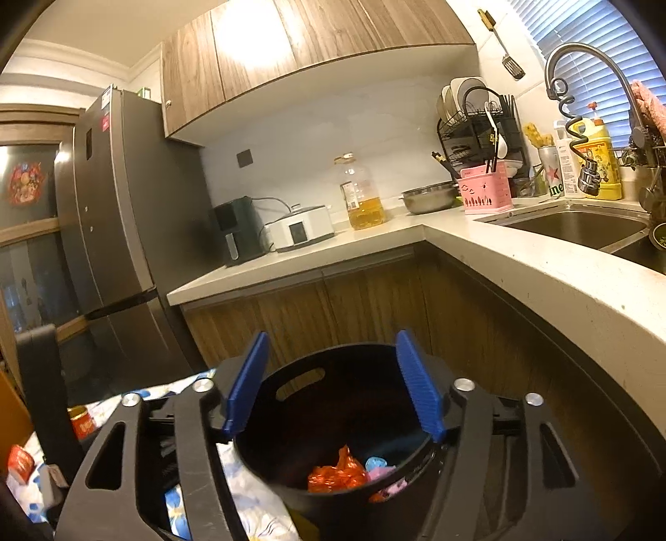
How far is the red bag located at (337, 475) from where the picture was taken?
~11.1 inches.
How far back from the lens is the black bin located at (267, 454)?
~10.0 inches.
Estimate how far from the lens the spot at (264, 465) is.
~9.1 inches.
